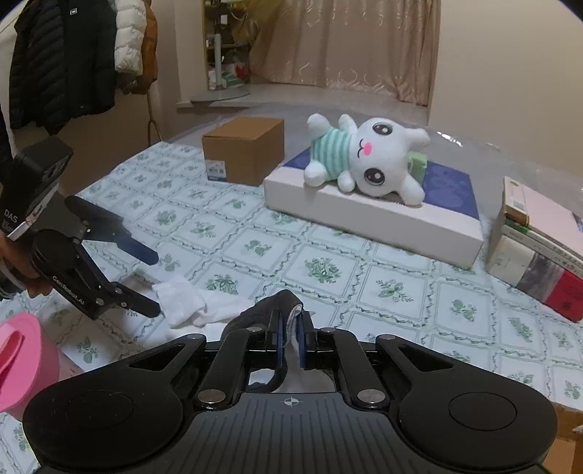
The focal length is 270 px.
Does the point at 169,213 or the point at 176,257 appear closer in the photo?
the point at 176,257

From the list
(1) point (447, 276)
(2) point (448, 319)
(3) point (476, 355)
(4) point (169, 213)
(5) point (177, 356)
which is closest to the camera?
(5) point (177, 356)

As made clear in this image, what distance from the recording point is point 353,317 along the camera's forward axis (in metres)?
0.302

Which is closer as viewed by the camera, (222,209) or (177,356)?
(177,356)

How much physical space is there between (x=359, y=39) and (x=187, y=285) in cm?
193.2

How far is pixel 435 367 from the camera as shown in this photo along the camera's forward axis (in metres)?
0.068

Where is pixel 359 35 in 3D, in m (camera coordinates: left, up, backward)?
(-0.464, 1.464, -1.378)

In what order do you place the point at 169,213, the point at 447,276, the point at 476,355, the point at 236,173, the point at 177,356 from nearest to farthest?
the point at 177,356 < the point at 476,355 < the point at 447,276 < the point at 169,213 < the point at 236,173

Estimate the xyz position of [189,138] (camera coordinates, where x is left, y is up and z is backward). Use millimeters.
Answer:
(318, 357, -765)

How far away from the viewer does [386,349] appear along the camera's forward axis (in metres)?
0.081

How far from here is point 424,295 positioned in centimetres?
31.7

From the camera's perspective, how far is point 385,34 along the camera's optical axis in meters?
1.300

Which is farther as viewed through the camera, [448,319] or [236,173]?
[236,173]

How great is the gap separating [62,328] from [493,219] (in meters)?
0.780

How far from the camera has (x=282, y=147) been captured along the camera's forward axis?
0.606 m

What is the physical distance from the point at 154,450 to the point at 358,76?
2.059 m

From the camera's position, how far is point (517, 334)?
255mm

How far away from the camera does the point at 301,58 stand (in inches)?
65.17

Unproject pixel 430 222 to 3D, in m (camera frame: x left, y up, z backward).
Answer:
(-0.194, 0.041, -0.343)

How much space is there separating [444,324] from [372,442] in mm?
299

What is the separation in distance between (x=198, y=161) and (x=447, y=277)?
0.598 metres

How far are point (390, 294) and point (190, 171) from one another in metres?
0.511

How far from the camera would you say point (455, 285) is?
12.77 inches
